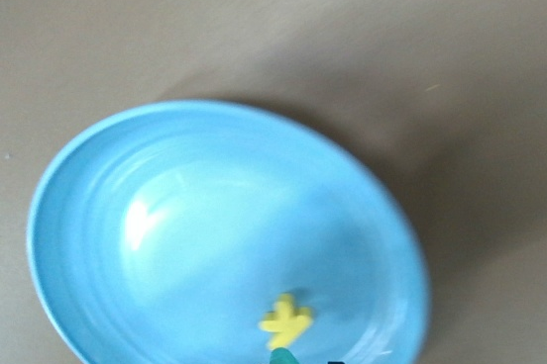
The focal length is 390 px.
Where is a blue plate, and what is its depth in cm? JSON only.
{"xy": [183, 212], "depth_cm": 19.0}
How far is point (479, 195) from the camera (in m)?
0.177
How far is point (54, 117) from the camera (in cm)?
18.0
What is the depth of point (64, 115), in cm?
17.9
